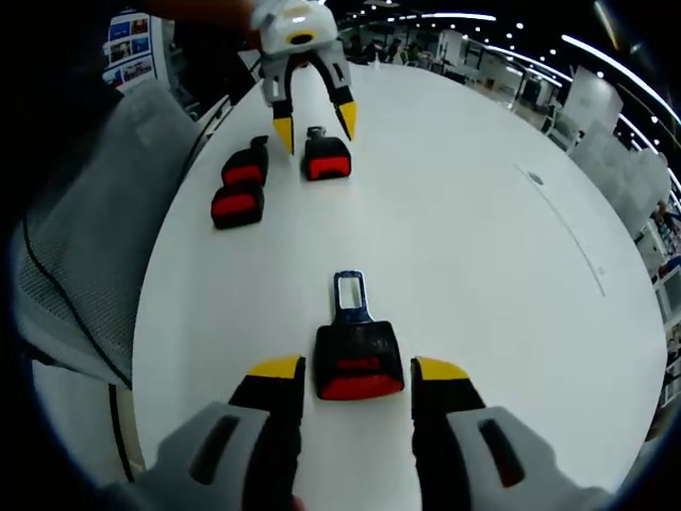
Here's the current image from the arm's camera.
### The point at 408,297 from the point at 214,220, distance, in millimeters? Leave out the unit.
187

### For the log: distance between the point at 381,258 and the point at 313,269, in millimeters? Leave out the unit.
57

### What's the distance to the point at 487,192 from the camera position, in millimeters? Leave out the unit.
256

